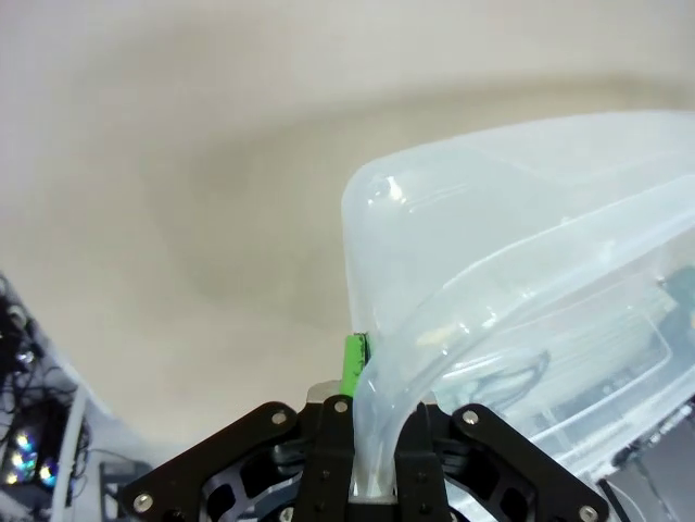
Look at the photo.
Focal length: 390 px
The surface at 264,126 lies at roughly one hundred eighty-one millimetres from the camera.
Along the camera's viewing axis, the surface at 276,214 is two hundred ten millimetres out.
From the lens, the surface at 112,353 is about two hundred forty millimetres away.
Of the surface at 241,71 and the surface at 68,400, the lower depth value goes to the surface at 241,71.
